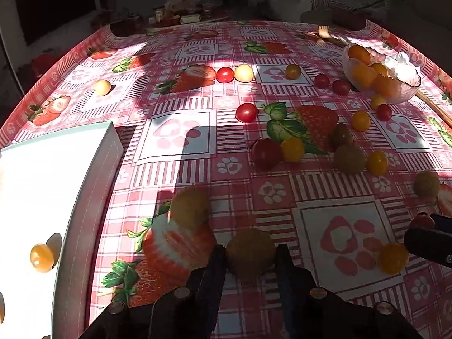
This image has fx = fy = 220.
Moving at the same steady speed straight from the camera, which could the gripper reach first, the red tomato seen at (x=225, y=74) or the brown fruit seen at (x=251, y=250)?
The brown fruit
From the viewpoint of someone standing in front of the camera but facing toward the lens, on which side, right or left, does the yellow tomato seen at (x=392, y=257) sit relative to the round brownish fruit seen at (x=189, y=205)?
Left
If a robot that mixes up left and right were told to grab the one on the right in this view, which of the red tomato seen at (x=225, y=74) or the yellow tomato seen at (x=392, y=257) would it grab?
The red tomato
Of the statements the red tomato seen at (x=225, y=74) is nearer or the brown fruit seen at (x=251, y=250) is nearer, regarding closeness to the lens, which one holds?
The brown fruit is nearer
